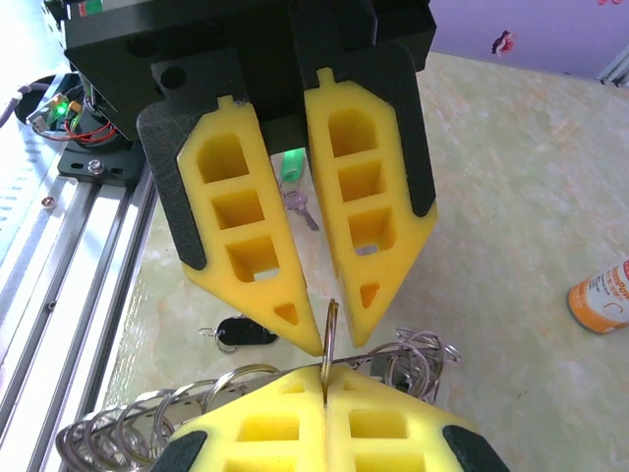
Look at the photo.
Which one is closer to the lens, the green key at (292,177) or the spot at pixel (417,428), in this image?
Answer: The spot at pixel (417,428)
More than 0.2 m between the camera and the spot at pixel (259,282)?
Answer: No
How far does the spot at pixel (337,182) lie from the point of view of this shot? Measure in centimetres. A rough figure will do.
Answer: ~9 cm
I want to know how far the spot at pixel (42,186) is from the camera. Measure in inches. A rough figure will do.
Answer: ~13 in
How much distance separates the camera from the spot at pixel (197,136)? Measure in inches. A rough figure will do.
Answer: ~3 in
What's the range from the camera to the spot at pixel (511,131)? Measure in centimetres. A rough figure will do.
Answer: ~52 cm
